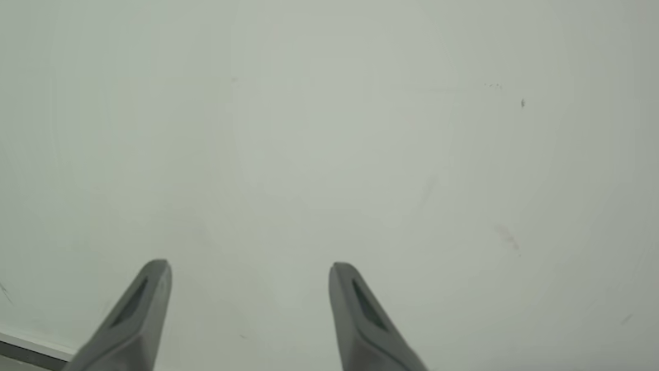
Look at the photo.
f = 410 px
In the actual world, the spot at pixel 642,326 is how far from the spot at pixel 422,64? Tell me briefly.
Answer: Around 42.4 cm, point to point.
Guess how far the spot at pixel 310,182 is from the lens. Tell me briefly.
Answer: I'd estimate 57.3 cm.
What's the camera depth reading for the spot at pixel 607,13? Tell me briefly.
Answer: Estimated at 48.8 cm.
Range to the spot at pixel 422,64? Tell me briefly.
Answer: 52.5 cm.
